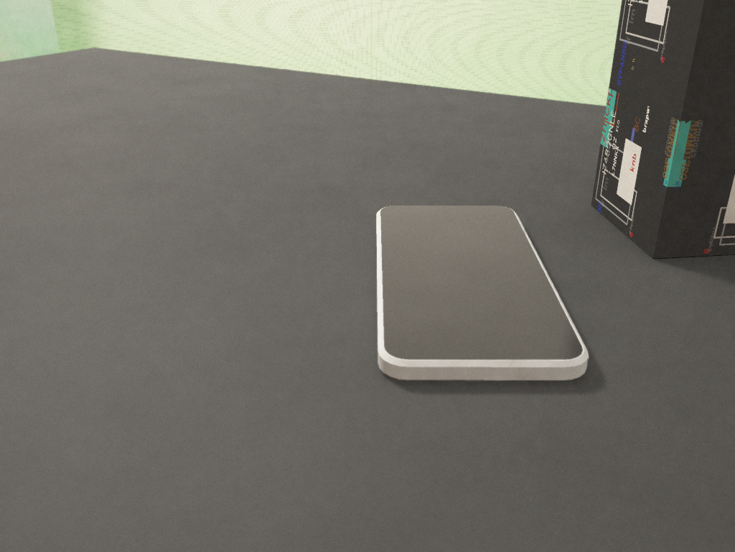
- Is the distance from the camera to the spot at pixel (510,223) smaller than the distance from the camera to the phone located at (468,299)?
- No
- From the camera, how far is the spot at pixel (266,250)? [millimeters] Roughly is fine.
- Roughly 318 millimeters
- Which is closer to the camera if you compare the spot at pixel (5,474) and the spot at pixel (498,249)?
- The spot at pixel (5,474)
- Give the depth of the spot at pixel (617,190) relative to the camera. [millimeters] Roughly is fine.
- Roughly 337 millimeters
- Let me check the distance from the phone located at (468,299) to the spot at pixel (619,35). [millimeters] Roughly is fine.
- Roughly 163 millimeters
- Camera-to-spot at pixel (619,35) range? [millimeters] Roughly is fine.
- Roughly 327 millimeters
